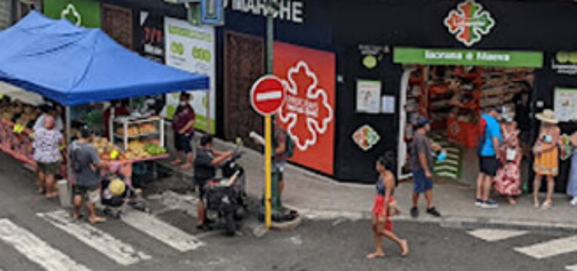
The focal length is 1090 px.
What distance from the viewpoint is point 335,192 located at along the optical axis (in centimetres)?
1885

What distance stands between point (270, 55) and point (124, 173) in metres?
3.28

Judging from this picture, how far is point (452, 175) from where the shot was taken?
772 inches

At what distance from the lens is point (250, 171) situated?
66.6ft

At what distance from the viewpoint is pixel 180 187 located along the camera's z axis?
64.1 feet

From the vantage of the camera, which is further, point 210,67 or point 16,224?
point 210,67

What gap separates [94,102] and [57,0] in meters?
8.99

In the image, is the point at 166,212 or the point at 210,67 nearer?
the point at 166,212

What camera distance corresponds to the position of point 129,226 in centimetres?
1737

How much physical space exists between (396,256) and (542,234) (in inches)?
101

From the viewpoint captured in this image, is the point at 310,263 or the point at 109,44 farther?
the point at 109,44

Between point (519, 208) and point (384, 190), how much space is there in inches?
145

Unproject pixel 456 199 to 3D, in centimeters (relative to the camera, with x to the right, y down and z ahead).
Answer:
(285, 109, 1841)

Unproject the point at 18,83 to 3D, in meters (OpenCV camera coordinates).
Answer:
(-4.67, -0.91, 19.52)

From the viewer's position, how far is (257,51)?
21.1m

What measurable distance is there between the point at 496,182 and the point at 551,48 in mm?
2441

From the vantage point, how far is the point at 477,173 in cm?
1977

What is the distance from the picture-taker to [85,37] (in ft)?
66.6

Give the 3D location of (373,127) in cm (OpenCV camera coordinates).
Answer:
(148, -14, 1890)

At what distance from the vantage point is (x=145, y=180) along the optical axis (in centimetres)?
1985

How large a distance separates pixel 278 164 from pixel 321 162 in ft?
8.38
